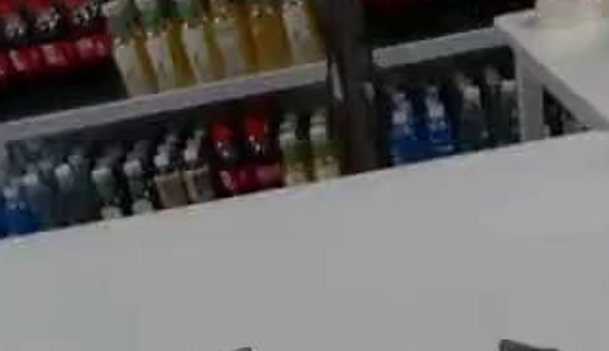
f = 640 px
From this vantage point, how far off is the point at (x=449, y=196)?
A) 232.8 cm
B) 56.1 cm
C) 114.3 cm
B) 56.1 cm
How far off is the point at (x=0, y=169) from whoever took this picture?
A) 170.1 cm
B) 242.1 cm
A) 170.1 cm
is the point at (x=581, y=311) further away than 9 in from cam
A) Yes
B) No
A) Yes
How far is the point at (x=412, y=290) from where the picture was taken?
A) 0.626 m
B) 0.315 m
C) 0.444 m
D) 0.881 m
C) 0.444 m
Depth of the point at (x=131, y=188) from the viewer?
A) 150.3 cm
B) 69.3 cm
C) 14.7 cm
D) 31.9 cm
A) 150.3 cm
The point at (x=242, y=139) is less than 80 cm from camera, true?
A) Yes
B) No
B) No
